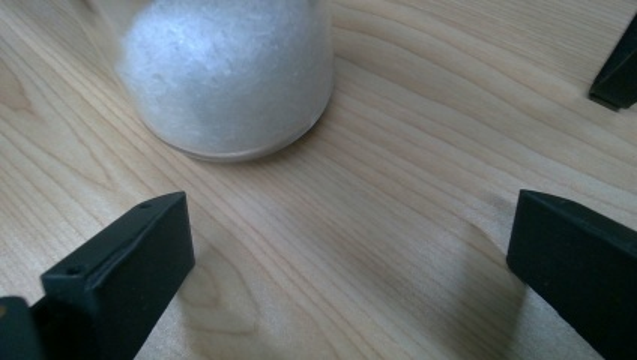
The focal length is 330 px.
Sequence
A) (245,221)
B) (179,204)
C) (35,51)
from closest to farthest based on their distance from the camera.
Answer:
(179,204) < (245,221) < (35,51)

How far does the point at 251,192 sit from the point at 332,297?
41mm

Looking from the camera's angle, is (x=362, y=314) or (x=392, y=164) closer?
(x=362, y=314)

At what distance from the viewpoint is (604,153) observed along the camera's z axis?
11.5cm

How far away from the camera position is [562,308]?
7.0cm

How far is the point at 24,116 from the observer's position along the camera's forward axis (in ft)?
0.392

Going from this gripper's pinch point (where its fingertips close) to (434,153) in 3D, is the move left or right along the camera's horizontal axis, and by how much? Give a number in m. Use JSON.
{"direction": "right", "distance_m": 0.032}

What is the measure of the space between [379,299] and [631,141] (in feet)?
0.361

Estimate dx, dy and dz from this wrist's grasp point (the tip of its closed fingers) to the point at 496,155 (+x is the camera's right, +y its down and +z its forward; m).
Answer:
(0.054, -0.015, 0.001)

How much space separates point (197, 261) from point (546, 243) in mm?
90

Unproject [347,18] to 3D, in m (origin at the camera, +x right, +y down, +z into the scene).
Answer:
(0.013, -0.072, 0.145)

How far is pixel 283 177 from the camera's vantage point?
0.109m

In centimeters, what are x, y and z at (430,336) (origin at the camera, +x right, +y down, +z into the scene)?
(3.0, 4.3, 8.8)

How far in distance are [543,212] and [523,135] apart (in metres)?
0.055

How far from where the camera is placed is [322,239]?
10.0 centimetres

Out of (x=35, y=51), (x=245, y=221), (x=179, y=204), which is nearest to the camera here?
(x=179, y=204)

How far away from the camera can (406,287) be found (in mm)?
94

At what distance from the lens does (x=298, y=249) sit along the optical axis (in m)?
0.098

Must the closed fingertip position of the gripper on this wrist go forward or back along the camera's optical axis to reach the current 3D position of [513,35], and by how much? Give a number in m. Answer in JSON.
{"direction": "forward", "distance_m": 0.029}

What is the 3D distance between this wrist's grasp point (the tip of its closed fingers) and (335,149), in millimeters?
17

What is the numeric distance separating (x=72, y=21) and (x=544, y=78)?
20.2 cm

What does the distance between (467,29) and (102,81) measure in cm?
15.4

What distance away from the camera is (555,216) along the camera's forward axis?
7.0cm

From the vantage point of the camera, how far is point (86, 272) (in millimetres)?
51

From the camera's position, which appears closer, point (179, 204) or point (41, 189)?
point (179, 204)

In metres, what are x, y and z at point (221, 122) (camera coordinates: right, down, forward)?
(-0.027, -0.016, 0.090)

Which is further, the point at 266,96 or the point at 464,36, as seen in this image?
the point at 464,36
